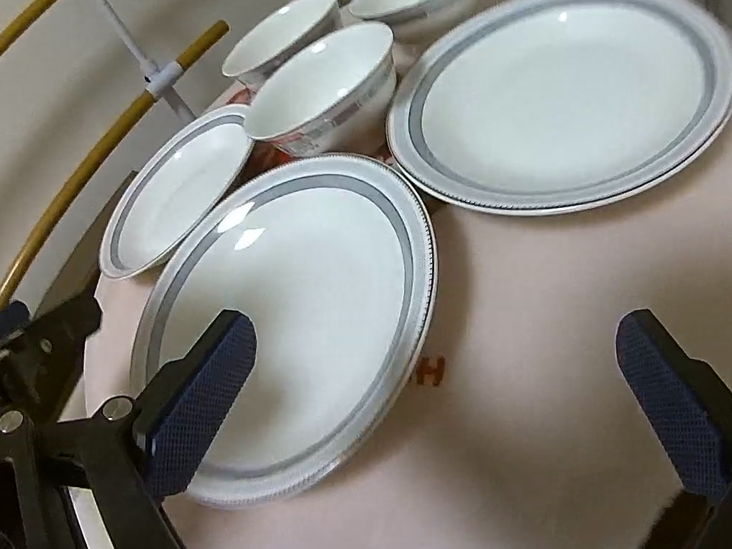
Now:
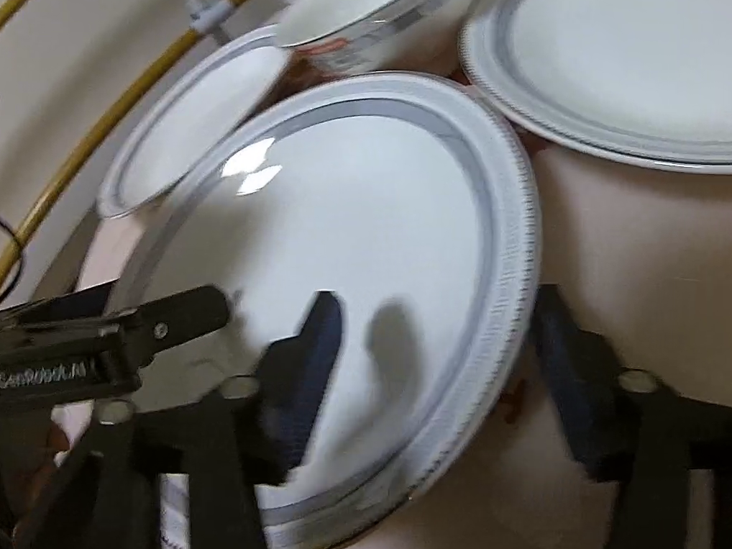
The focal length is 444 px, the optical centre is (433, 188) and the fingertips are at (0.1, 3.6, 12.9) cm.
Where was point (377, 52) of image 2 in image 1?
[325, 140]
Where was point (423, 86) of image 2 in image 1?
[358, 164]
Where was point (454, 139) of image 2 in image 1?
[383, 201]
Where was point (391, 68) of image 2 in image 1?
[334, 150]
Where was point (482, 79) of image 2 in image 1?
[400, 159]
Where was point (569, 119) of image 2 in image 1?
[462, 186]
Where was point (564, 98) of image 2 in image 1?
[461, 167]
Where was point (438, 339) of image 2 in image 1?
[377, 344]
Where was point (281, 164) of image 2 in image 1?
[262, 227]
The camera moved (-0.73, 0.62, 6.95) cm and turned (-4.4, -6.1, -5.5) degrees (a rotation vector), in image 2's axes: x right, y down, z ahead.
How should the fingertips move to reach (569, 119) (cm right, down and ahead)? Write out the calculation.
In image 1: (462, 186)
Lens distortion: too large to triangulate
Depth by eye ≈ 12.8 cm
Right of the camera ≈ 4.1 cm
Down from the camera ≈ -2.1 cm
Offset = (right, down, depth) - fingertips = (4.1, -2.1, 12.8) - (0.1, 3.6, 12.9) = (4.0, -5.7, -0.1) cm
Is that point where the fingertips would close? no
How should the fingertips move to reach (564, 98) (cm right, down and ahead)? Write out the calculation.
In image 1: (461, 167)
Lens distortion: too large to triangulate
Depth by eye ≈ 15.3 cm
Right of the camera ≈ 4.8 cm
Down from the camera ≈ -3.2 cm
Offset = (right, down, depth) - fingertips = (4.8, -3.2, 15.3) - (0.1, 3.6, 12.9) = (4.7, -6.8, 2.4) cm
Is that point where the fingertips would close? no
